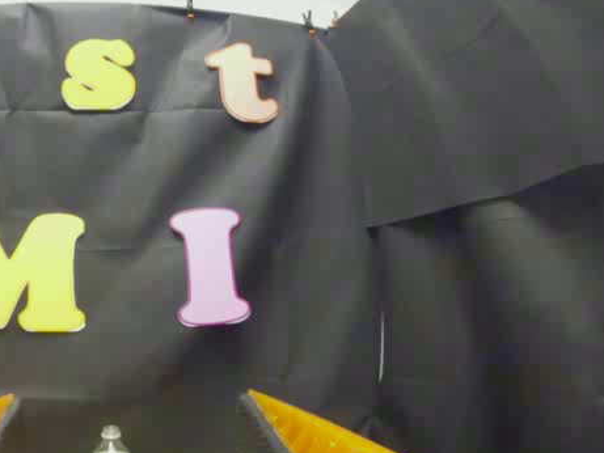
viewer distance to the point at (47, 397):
703 millimeters
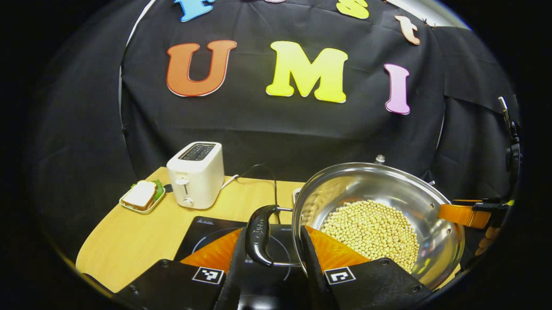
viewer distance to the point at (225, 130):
687 millimeters
